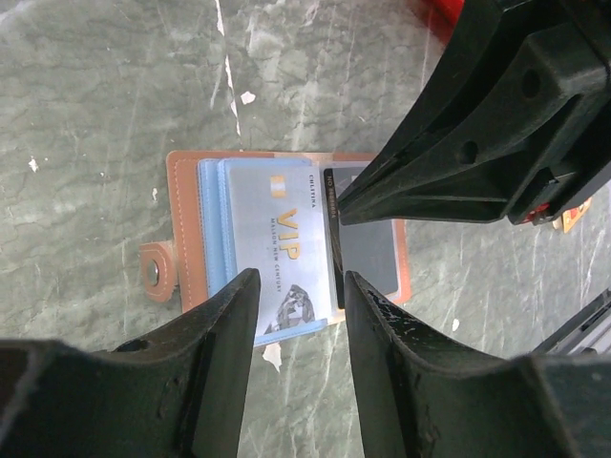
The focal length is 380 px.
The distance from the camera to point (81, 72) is 15.7 centimetres.
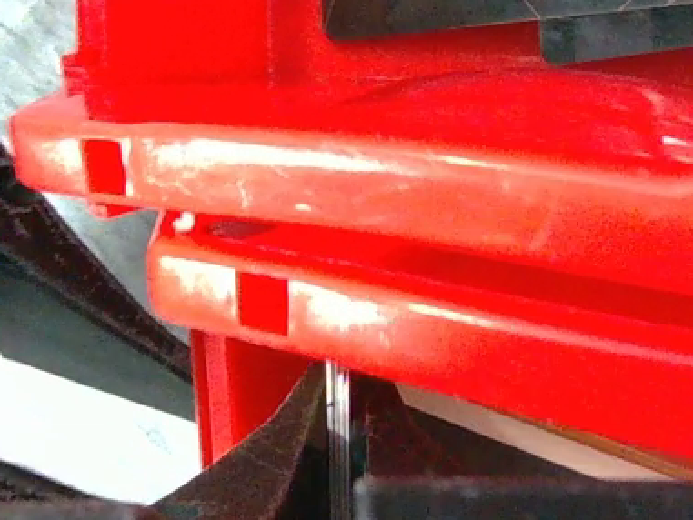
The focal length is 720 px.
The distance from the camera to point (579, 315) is 6.7 centimetres.
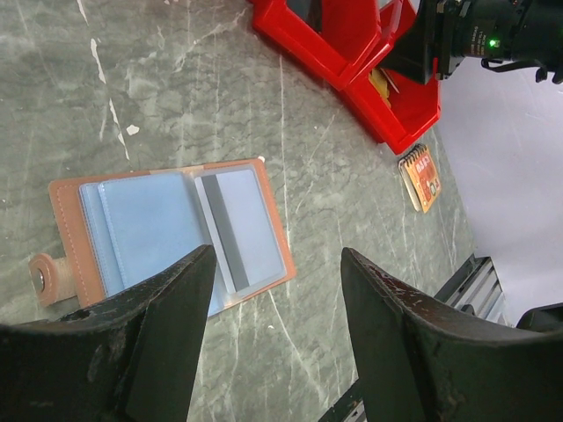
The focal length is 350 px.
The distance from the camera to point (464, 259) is 58.7 centimetres.
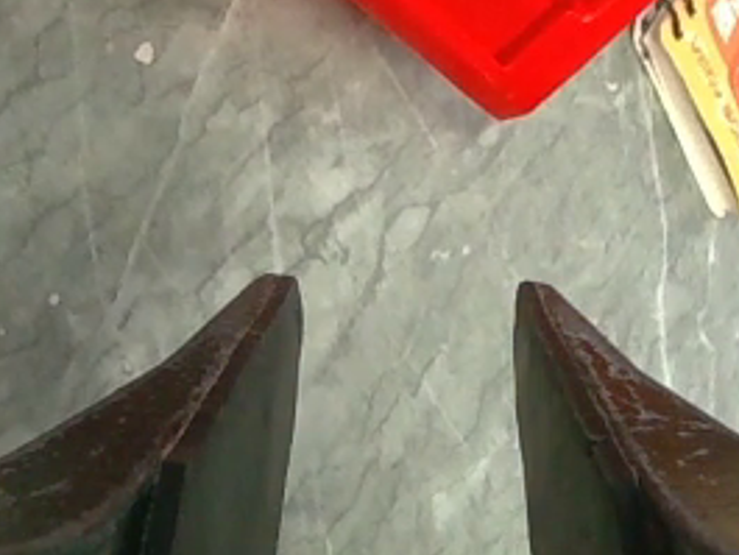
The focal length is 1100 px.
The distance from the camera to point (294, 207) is 22.4 centimetres.
